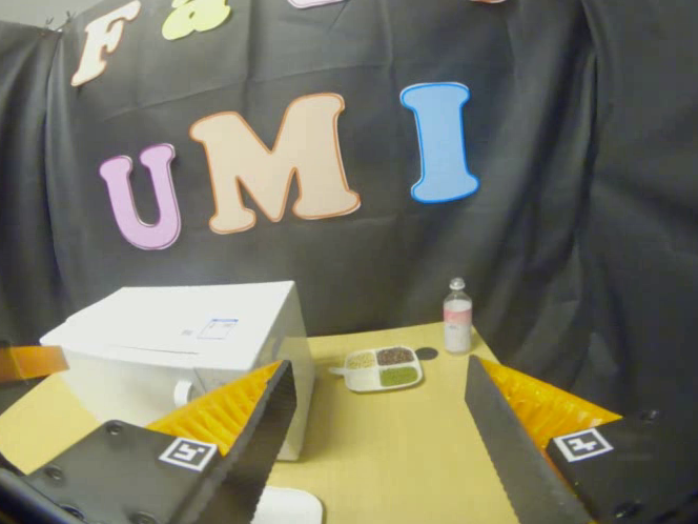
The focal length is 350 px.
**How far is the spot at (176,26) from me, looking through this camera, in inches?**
24.3 in

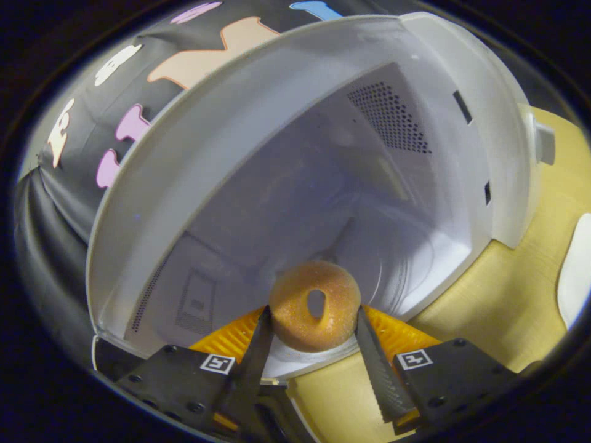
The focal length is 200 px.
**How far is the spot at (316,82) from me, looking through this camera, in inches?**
2.1 in

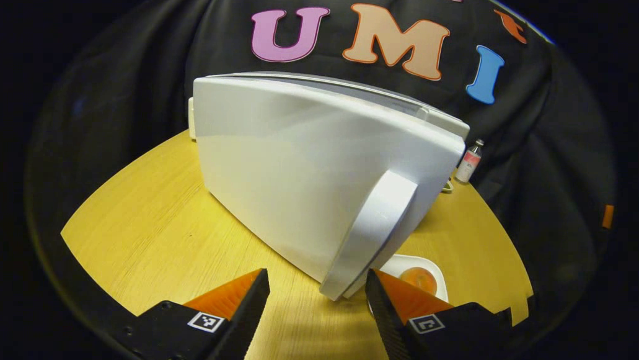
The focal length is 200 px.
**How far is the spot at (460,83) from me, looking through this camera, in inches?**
19.2 in

